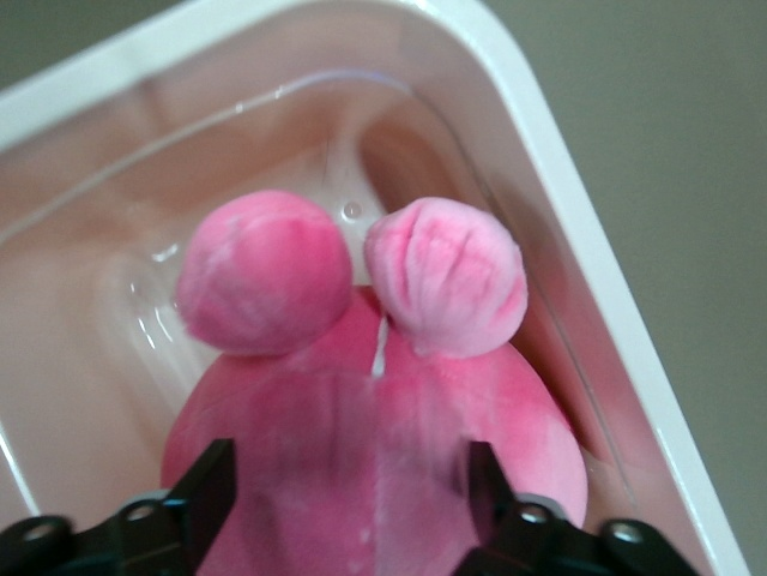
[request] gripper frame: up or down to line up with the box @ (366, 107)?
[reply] up
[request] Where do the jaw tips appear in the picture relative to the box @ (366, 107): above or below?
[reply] below
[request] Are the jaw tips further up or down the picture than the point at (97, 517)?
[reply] up
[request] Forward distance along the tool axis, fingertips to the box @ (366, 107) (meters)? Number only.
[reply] 0.082
